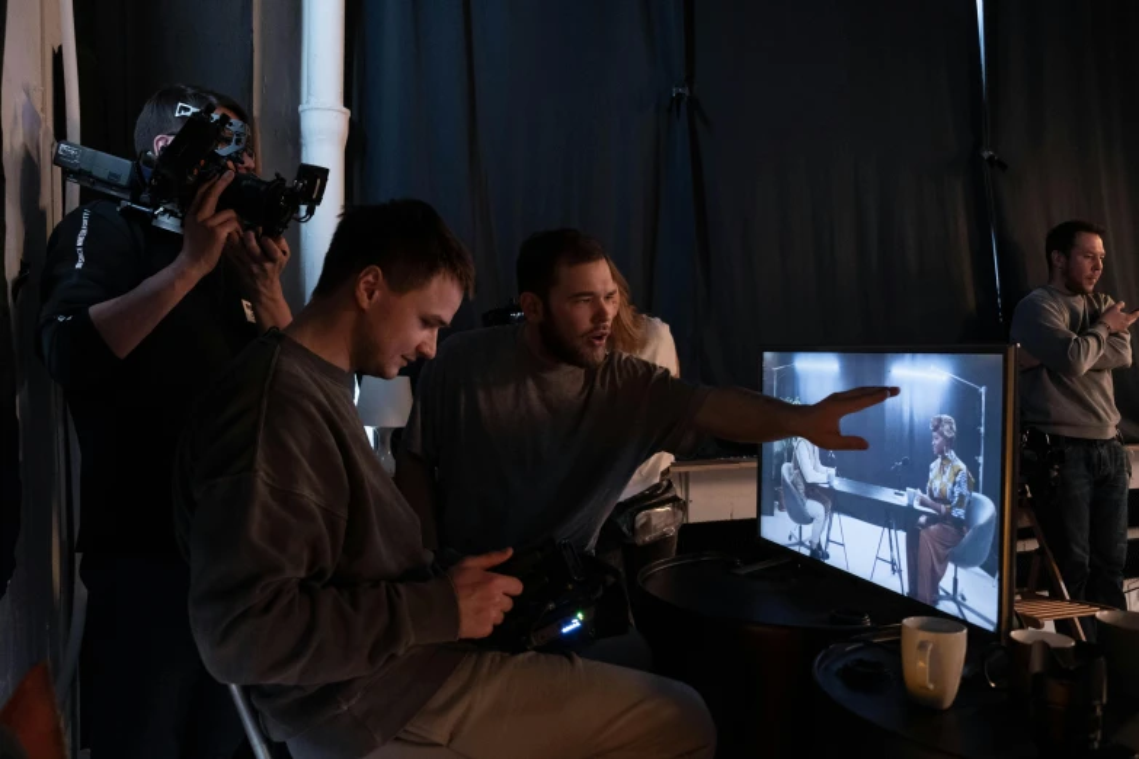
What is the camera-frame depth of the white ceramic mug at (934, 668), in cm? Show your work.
Opposite edges: (934, 616), (934, 709)
Physical span parallel to the image plane ≈ 12.5 cm
Apparent span = 709 − 616 = 93 px
Focal length ≈ 870 px
Distance = focal length × physical span ÷ apparent span = 870 × 12.5 ÷ 93 = 116.9 cm
